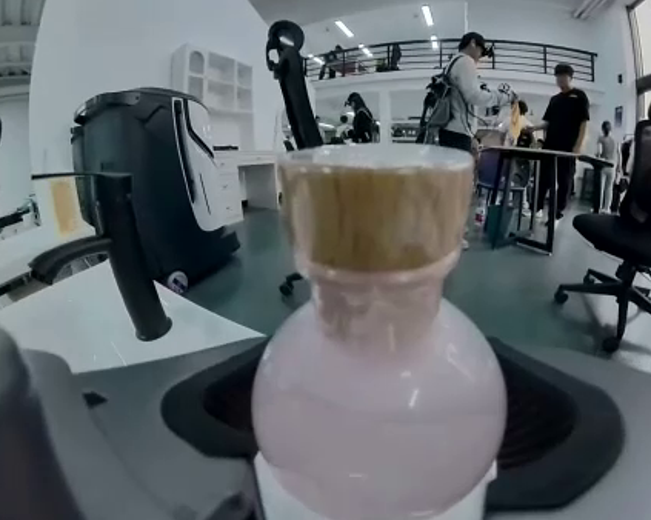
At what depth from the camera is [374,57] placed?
15.344 ft

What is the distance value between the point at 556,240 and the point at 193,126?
2.826 m

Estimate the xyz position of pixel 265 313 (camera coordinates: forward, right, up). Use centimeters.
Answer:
(108.6, -27.6, -24.3)

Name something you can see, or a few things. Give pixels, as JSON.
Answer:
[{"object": "cork-coloured cap", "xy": [377, 208]}, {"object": "round pink bottle", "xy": [377, 394]}]

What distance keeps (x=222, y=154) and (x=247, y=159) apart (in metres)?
0.361

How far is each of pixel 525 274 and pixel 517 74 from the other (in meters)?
5.485

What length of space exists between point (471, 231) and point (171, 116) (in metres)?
2.299

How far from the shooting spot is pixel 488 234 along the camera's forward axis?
5.134ft

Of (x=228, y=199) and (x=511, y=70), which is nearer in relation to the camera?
(x=228, y=199)

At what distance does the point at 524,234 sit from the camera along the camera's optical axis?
1.555 metres

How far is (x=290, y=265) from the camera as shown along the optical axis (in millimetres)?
1508

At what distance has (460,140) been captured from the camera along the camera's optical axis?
1261 mm

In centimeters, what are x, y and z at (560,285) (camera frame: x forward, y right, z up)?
(78.4, 112.4, -17.7)

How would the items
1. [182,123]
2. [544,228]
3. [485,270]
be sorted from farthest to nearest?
1. [544,228]
2. [485,270]
3. [182,123]

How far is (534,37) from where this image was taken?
7.982ft

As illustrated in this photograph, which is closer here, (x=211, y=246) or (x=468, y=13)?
(x=211, y=246)

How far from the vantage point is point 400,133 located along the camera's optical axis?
5.377 m

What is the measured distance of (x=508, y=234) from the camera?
150.7 cm
